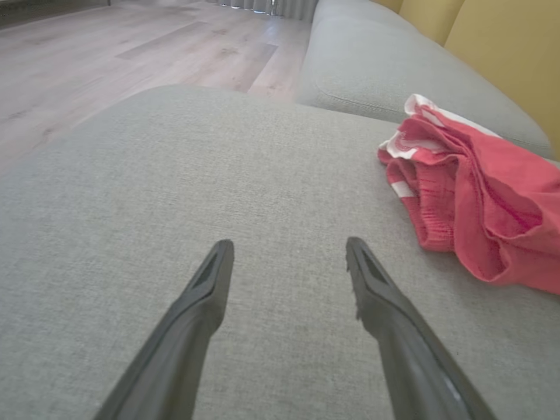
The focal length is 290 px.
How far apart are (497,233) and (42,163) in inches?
13.64

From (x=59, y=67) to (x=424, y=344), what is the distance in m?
1.77

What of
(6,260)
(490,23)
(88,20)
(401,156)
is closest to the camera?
(6,260)

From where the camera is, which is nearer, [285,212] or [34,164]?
[285,212]

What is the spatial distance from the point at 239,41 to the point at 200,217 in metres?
2.30

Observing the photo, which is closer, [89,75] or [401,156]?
[401,156]

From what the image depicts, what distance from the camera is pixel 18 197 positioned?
211 millimetres

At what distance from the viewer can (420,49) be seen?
0.88 meters

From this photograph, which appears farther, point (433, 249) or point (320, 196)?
point (320, 196)

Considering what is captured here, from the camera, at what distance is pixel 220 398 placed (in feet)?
0.42

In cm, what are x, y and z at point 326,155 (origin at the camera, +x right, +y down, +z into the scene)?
(4.6, -5.4, 28.3)

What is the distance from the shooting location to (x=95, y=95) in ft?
3.78

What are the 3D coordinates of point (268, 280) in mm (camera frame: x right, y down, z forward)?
(-7, 43, 172)

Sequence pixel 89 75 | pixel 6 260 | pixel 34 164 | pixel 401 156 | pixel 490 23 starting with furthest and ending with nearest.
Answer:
pixel 89 75 → pixel 490 23 → pixel 34 164 → pixel 401 156 → pixel 6 260

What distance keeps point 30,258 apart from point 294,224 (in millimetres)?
166

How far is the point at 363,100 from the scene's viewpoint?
556 mm

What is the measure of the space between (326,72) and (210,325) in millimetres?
662

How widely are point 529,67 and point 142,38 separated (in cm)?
200.6

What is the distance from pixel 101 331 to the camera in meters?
0.14

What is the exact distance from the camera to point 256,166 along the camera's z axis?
25.6 centimetres

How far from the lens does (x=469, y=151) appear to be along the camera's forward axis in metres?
0.18

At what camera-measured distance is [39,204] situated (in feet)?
0.67

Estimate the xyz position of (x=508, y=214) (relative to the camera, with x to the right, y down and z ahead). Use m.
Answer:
(0.135, 0.003, 0.162)
